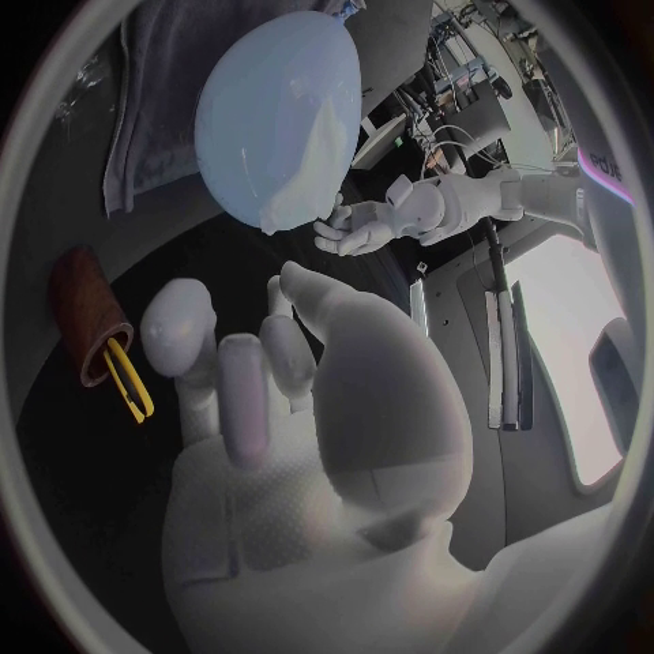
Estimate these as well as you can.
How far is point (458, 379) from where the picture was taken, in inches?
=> That's 59 inches.
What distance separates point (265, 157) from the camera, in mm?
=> I'd estimate 115 millimetres.
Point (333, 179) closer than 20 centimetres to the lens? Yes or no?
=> Yes
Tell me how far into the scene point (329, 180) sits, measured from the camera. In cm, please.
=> Estimated at 16 centimetres.
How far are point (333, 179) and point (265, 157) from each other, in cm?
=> ~7 centimetres
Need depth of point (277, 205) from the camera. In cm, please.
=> 15 centimetres from the camera.
